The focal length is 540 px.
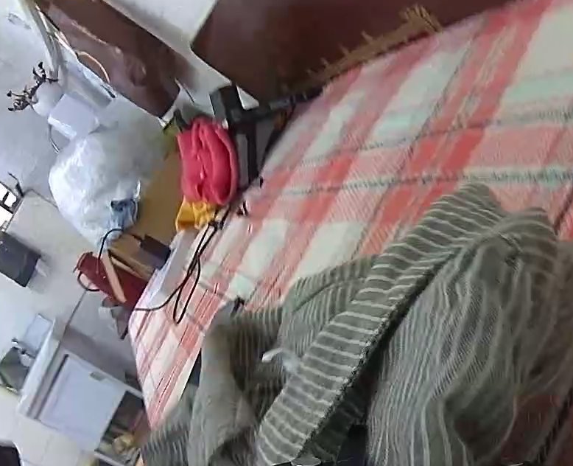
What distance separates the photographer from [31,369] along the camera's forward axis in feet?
7.529

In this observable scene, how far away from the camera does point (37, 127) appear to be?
228.2 cm

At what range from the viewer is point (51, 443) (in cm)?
235.3

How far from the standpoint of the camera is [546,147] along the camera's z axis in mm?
313

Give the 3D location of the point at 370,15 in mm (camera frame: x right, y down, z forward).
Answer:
(98, -290, 688)

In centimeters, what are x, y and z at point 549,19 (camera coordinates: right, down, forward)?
(20.5, -18.4, 39.5)

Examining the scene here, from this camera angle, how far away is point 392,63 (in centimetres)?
68.3

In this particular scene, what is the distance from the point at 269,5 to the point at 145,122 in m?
0.867

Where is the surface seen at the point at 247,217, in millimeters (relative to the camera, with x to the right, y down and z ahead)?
(-61, -24, 855)

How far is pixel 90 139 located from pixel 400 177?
129.1cm

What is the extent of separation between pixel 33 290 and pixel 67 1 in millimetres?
1614

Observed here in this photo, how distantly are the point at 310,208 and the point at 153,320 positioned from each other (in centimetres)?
59.0

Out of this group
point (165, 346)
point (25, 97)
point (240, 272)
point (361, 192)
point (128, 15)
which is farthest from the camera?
point (25, 97)

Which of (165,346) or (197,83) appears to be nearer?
(165,346)

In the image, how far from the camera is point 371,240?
0.447 m

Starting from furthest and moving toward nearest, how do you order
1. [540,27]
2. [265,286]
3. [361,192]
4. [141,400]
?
1. [141,400]
2. [265,286]
3. [361,192]
4. [540,27]

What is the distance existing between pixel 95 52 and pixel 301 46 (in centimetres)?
58.8

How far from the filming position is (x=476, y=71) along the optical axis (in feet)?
1.488

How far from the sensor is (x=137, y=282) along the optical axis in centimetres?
152.2

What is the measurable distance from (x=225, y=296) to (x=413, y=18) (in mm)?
427

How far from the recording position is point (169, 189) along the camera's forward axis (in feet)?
4.976

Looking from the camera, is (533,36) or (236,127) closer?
(533,36)

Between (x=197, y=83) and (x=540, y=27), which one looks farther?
(x=197, y=83)
